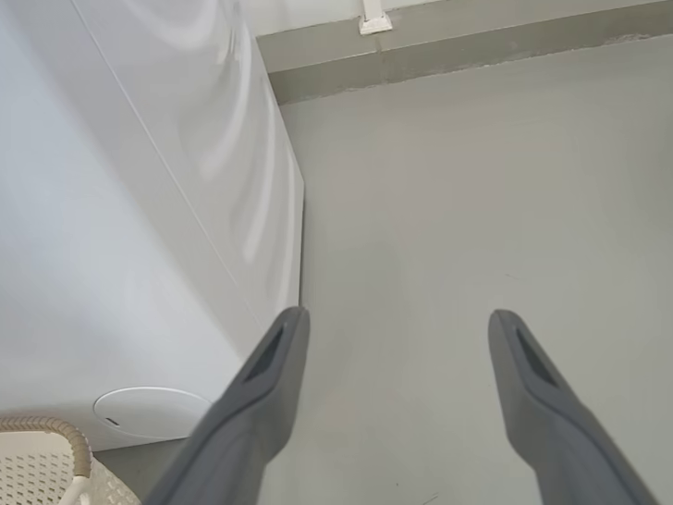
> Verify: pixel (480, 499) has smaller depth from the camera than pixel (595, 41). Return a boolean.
true
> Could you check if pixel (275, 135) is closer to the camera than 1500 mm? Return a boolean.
true
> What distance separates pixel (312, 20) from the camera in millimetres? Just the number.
1010
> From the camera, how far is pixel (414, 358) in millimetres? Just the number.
488
